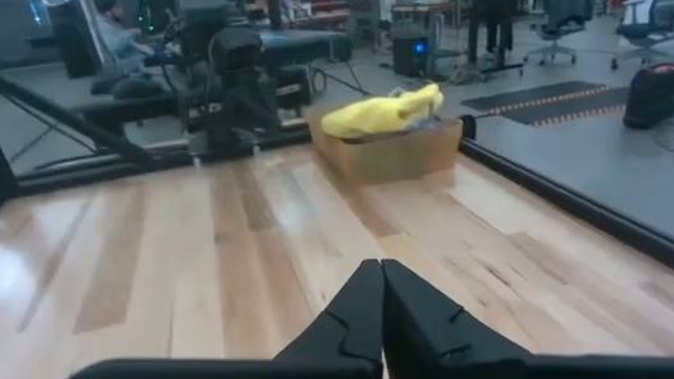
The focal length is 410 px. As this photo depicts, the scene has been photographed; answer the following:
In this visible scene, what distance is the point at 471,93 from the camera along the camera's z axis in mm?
4196

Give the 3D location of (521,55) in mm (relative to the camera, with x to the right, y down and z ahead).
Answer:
(2251, -1644, 5045)

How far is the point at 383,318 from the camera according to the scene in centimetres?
8.3

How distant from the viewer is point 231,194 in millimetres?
607

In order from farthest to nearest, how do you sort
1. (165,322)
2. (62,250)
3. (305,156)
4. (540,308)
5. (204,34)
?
(305,156), (204,34), (62,250), (165,322), (540,308)

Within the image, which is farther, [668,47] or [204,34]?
[668,47]

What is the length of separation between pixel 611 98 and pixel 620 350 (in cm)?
409.3

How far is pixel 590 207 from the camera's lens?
456mm

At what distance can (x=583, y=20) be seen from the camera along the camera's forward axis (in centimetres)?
475.3

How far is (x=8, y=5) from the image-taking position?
4009mm

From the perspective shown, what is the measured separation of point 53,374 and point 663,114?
12.666ft

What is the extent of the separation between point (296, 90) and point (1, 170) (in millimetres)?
485

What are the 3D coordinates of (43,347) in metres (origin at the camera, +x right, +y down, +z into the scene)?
(-0.257, 0.139, 0.353)

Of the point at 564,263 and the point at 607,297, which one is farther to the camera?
the point at 564,263

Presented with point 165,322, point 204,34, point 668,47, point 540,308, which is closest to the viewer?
point 540,308

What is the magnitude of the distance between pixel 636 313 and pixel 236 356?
12.85 inches

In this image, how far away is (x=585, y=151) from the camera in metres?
2.742

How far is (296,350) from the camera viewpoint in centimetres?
5.9

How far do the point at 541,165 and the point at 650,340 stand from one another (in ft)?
8.412

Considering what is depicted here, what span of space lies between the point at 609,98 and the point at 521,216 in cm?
392.0

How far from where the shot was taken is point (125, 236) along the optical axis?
0.524m

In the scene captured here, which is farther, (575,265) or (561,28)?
(561,28)

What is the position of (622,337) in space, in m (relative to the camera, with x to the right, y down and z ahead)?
(0.218, 0.113, 0.306)
